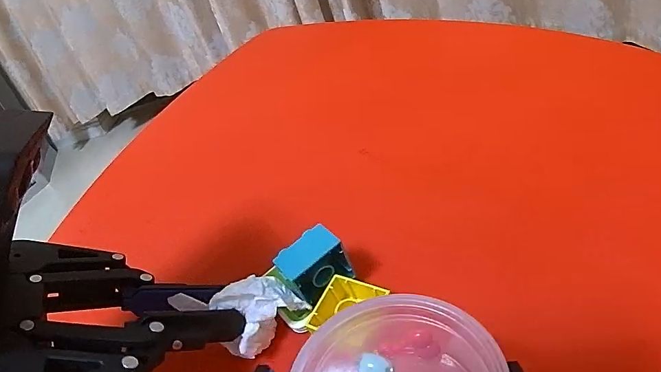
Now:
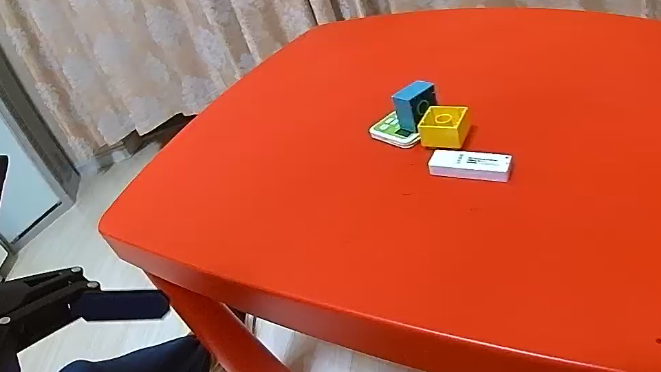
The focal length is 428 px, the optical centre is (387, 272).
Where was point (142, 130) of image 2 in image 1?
[113, 110]
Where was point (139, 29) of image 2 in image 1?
[107, 4]
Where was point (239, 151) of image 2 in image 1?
hidden
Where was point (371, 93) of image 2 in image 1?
[283, 187]
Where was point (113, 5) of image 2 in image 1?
out of view
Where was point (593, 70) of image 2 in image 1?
[615, 176]
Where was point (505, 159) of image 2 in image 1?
out of view
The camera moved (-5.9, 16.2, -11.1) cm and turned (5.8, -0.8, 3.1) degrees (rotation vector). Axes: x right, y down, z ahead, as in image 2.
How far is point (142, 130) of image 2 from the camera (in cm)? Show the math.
In image 1: (113, 110)
Lens distortion: too large to triangulate
Estimated depth ≈ 158.5 cm
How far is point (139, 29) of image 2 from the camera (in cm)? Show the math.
In image 1: (107, 4)
Lens distortion: too large to triangulate
Estimated depth ≈ 123.4 cm
